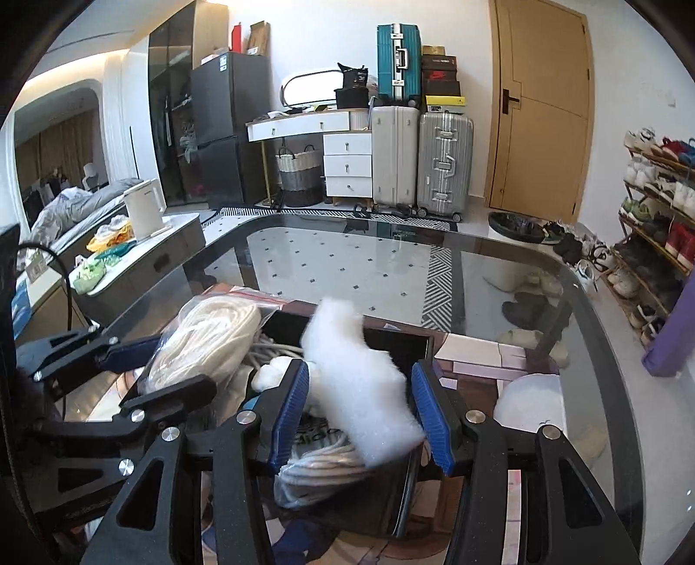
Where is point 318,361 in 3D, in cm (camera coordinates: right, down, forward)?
(-2.1, 3.0, 13.2)

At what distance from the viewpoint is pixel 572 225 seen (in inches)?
68.54

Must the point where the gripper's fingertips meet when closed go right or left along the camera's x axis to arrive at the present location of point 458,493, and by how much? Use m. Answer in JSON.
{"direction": "right", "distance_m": 0.065}

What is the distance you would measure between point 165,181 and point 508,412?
3.315 meters

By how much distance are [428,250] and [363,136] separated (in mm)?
1506

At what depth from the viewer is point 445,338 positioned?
25.6cm

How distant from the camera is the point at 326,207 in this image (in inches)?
75.75

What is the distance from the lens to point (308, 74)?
156.7cm

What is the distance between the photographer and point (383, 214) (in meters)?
1.779

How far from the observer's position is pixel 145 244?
0.750 metres

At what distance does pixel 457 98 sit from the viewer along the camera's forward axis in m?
1.260

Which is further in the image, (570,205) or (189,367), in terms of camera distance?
(570,205)

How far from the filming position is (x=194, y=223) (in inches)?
35.81

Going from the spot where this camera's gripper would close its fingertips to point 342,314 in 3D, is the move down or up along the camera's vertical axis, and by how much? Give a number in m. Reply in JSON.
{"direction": "up", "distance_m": 0.029}

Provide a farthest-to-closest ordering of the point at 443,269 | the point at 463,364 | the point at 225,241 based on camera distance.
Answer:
the point at 225,241
the point at 443,269
the point at 463,364

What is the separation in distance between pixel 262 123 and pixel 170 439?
7.096ft

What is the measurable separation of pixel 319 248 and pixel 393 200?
148.8 centimetres

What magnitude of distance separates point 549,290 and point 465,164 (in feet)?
4.700

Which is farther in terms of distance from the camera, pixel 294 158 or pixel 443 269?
pixel 294 158

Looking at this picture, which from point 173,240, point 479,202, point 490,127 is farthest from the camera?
point 479,202

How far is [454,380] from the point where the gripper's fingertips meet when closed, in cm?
12.3

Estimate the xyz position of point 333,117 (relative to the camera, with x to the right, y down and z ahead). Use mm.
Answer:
(-180, -1224, 1475)

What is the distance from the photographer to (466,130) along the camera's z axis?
1284 millimetres

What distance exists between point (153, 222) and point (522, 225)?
5.215 ft

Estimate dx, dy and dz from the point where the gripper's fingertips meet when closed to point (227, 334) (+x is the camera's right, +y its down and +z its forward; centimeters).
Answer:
(-7.6, -1.7, 0.7)

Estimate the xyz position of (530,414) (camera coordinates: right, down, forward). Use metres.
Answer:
(0.145, 0.097, 0.179)

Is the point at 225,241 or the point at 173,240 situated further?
the point at 173,240
